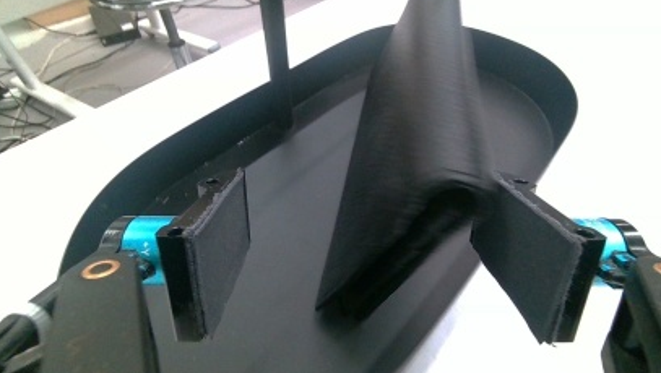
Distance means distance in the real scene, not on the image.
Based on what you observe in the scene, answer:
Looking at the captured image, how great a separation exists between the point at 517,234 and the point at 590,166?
16.0 centimetres

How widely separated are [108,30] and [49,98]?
1.916 ft

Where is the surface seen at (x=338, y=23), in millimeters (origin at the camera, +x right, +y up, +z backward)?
(8, 158, -341)

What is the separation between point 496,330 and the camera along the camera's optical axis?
0.144 meters

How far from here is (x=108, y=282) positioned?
62 millimetres

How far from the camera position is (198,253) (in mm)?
72

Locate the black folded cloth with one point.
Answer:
(416,150)

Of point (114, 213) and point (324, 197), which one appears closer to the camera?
point (114, 213)

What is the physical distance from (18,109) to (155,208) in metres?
1.588

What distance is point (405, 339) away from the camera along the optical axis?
141 mm

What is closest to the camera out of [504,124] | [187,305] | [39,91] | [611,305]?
[187,305]

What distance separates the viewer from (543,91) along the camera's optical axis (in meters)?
0.233

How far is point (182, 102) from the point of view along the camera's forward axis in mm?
274

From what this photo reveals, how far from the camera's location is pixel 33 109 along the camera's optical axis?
4.295ft

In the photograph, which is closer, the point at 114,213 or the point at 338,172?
the point at 114,213

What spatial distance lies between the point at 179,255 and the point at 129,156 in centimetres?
18.9

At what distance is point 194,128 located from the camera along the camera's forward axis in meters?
0.189

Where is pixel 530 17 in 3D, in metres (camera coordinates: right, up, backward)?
(0.192, 0.163, -0.338)
